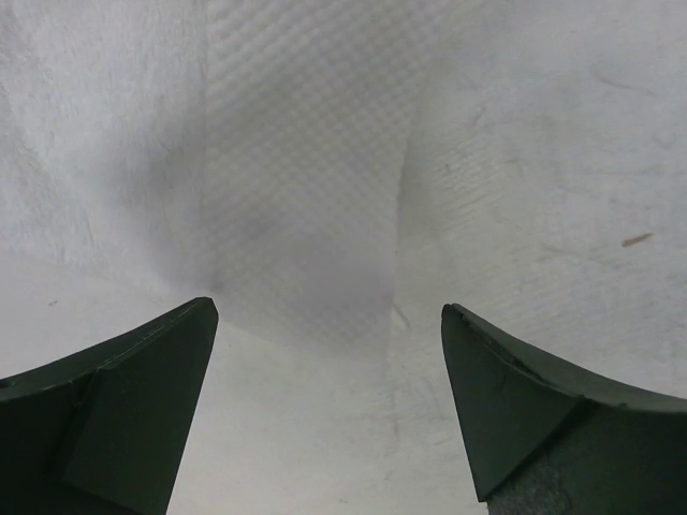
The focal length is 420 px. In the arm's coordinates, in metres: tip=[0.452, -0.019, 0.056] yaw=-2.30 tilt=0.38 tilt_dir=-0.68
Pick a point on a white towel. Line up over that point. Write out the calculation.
White towel: at (301, 161)
Going straight down, the gripper lands at: (333, 254)
Gap right in the image ≈ -0.013 m
Gap up in the image ≈ 0.041 m
Image right, in the arm's axes = (cos(yaw), sin(yaw)) = (cos(-2.30), sin(-2.30)) = (-0.666, -0.746)
Image up, in the arm's axes = (-sin(yaw), cos(yaw)) = (0.746, -0.666)
Move = gap right * image right + gap up * image up = -0.013 * (-0.666, -0.746) + 0.041 * (0.746, -0.666) = (0.039, -0.018) m
New position = tip + move = (0.452, -0.019) + (0.039, -0.018) = (0.491, -0.037) m
Distance to move = sqrt(0.039^2 + (-0.018)^2) = 0.043 m
Lined up already (within 0.02 m)? 0.043 >= 0.02, so no
